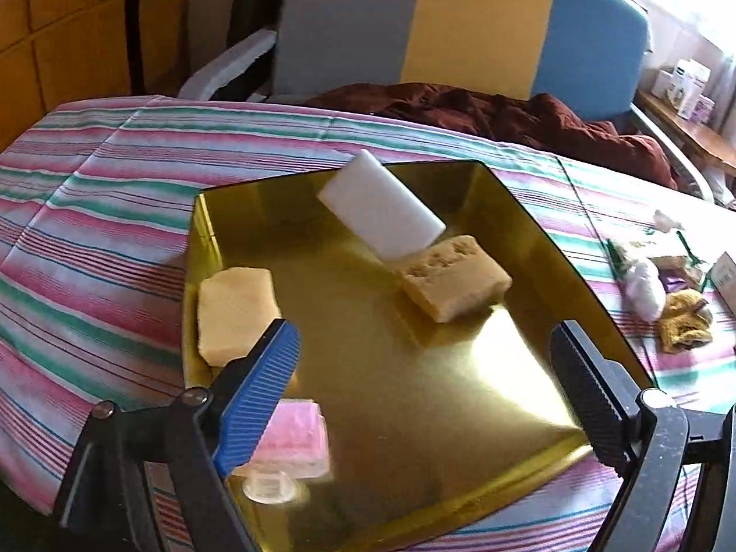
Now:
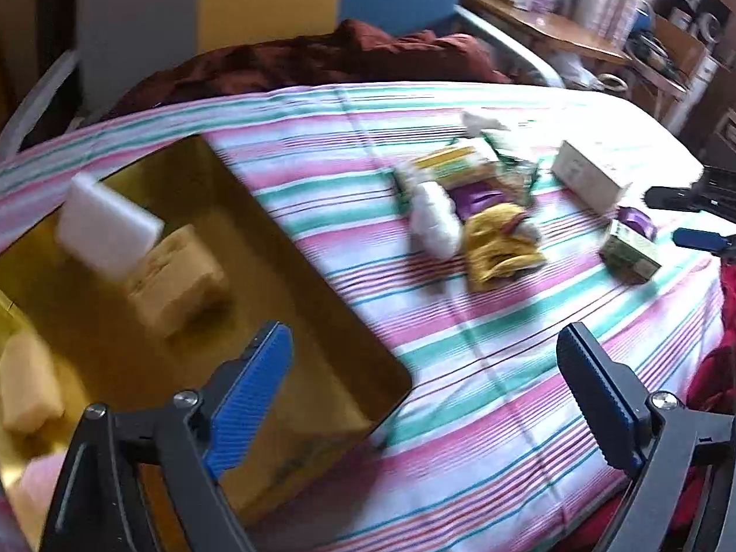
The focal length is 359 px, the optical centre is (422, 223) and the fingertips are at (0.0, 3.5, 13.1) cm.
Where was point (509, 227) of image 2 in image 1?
[695, 308]
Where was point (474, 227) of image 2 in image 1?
[671, 302]
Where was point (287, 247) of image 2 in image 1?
[576, 282]
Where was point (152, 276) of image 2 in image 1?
[436, 268]
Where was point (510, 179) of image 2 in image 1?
[693, 272]
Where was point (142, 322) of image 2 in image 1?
[420, 304]
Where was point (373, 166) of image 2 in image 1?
[596, 235]
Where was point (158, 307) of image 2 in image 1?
[449, 295]
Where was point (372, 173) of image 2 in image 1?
[596, 240]
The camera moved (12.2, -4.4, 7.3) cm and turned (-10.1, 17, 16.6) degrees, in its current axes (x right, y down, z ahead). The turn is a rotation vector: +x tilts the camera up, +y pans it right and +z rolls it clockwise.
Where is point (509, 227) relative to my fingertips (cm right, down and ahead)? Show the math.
In image 1: (695, 308)
Lens distortion: too large to triangulate
Depth ≈ 28.1 cm
Right of the camera ≈ 7.0 cm
Down from the camera ≈ 0.3 cm
Offset = (right, down, depth) - fingertips = (7.0, 0.3, 28.1) - (0.0, 3.5, 13.1) = (7.0, -3.2, 15.0) cm
Between the fingers? no
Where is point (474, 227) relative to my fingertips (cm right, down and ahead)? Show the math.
In image 1: (671, 302)
Lens distortion: too large to triangulate
Depth ≈ 29.1 cm
Right of the camera = (x - centre x) × depth / focal length = (474 - 422) × 29.1 / 359 = 4.2 cm
Down from the camera = (y - centre y) × depth / focal length = (227 - 223) × 29.1 / 359 = 0.3 cm
Offset = (right, down, depth) - fingertips = (4.2, 0.3, 29.1) - (0.0, 3.5, 13.1) = (4.2, -3.2, 16.0) cm
Between the fingers? no
